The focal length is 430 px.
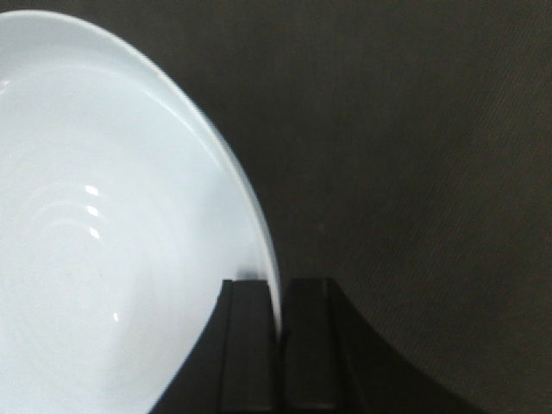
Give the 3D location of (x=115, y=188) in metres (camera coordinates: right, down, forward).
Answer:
(-0.058, -0.002, 0.156)

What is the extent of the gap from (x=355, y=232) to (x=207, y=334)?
0.202m

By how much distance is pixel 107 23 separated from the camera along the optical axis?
34.6 centimetres

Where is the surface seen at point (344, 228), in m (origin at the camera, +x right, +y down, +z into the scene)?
(0.046, 0.023, 0.283)

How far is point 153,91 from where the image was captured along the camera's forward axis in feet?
0.451

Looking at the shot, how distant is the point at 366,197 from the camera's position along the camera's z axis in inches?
11.29

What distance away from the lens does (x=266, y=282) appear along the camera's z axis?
11.2cm

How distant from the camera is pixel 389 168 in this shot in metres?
0.288

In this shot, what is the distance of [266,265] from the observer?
120mm

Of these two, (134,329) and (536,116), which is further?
(536,116)

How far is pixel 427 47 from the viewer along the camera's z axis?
0.994ft

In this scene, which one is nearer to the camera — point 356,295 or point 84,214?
point 84,214

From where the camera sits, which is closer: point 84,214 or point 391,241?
point 84,214

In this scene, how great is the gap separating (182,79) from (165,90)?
200 mm

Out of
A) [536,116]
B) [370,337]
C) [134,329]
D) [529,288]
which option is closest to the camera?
[370,337]

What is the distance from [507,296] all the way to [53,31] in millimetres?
266

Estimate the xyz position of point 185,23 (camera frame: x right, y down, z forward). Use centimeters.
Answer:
(-7.1, -13.2, 33.5)

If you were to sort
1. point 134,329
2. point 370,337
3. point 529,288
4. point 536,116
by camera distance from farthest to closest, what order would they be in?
point 536,116, point 529,288, point 134,329, point 370,337

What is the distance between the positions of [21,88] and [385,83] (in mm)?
227

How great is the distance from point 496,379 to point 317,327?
20.8 centimetres

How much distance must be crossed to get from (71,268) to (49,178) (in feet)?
0.114

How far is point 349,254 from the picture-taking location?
0.278 meters

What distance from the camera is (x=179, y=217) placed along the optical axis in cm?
14.6
